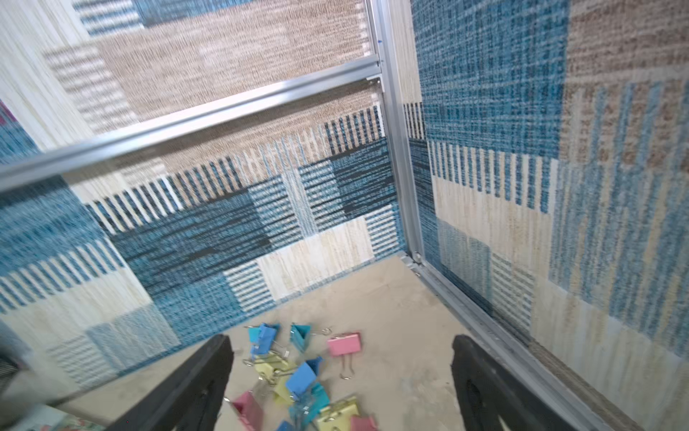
> Looking across the image horizontally, which side of the gripper fingers is the blue clip at (300,331) on? Format: JSON
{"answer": "left"}
> Looking at this image, would you say the pink clip at (345,343) sits more than 80 cm from the gripper's fingertips in a direct line? Format: JSON
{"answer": false}
> i'm wondering: would 14 cm forward leave the fingertips short of the blue clip at (300,331)? Format: JSON
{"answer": true}
